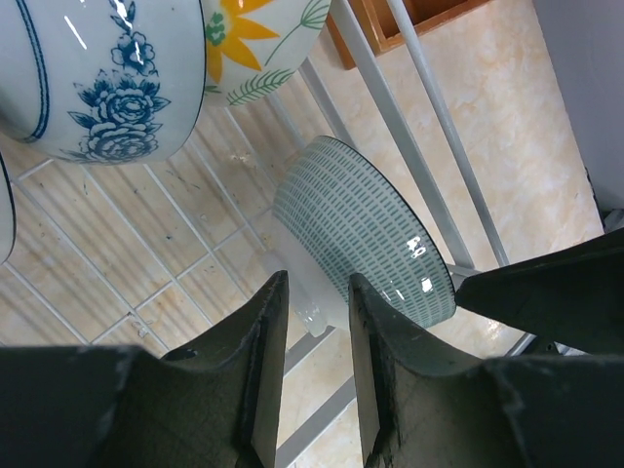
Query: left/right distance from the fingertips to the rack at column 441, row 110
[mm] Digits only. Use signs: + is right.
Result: 50
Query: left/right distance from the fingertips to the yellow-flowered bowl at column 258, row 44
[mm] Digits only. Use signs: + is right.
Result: -25
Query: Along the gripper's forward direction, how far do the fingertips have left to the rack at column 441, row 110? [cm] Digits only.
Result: 5.9
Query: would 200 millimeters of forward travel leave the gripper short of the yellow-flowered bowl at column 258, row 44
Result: No
